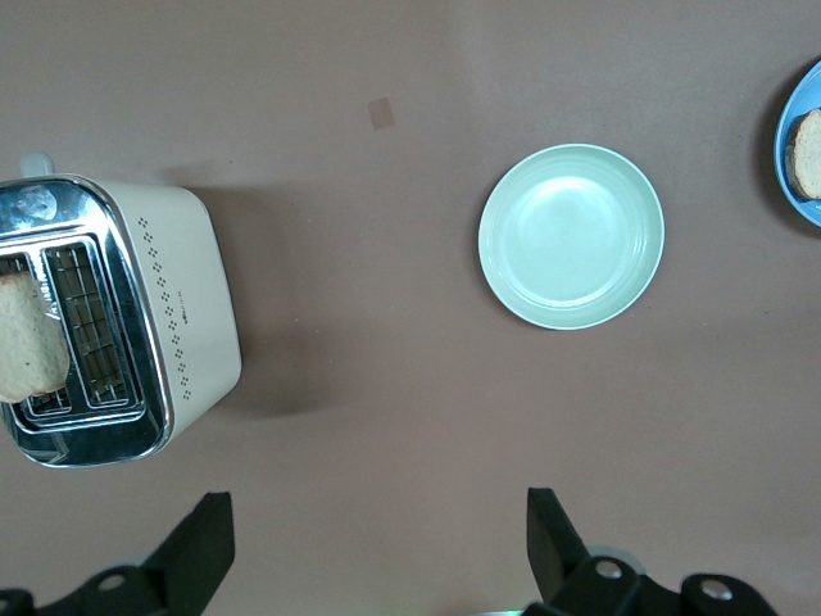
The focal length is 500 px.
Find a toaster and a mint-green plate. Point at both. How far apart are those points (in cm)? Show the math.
Toaster: at (123, 262), depth ≈ 40.2 cm
Mint-green plate: at (571, 230), depth ≈ 55.3 cm
Gap in the image plane ≈ 41.5 cm
Depth gap = 55.3 - 40.2 = 15.1 cm
Distance = sqrt(gap in the image plane^2 + depth gap^2) = sqrt(41.5^2 + 15.1^2) = 44.2 cm
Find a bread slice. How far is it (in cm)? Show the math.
Location: (32, 340)
Opposite edges: (34, 280), (34, 394)
Span in pixels = 394 - 280 = 114 px
Physical span ≈ 9.6 cm
Distance = focal length * physical span / span in pixels = 500 * 9.6 / 114 = 42.1 cm
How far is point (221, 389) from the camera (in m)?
0.537
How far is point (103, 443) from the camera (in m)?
0.432
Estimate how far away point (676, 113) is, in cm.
52.9
